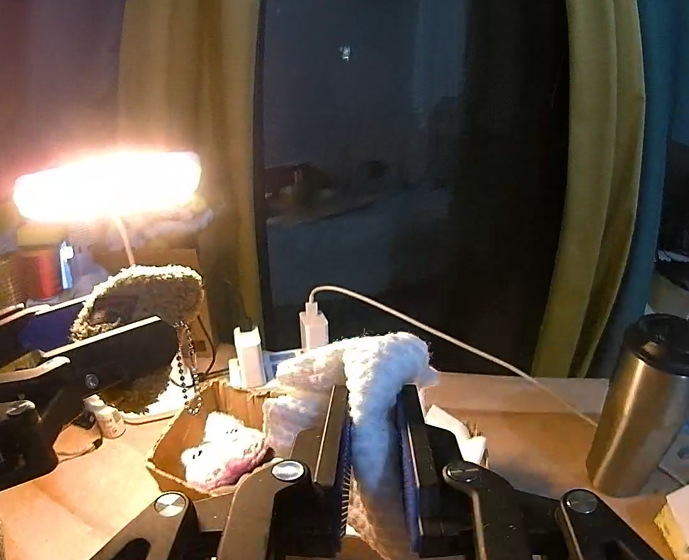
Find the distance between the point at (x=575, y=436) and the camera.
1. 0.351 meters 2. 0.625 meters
1
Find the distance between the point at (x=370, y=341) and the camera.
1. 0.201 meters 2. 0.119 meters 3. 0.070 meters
2
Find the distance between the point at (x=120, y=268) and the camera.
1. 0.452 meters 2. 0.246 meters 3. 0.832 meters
1
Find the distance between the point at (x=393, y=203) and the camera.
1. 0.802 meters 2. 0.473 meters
1
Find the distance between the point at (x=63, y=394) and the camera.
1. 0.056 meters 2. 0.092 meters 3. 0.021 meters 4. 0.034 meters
2
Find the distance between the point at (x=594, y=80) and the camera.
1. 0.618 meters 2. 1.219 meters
1
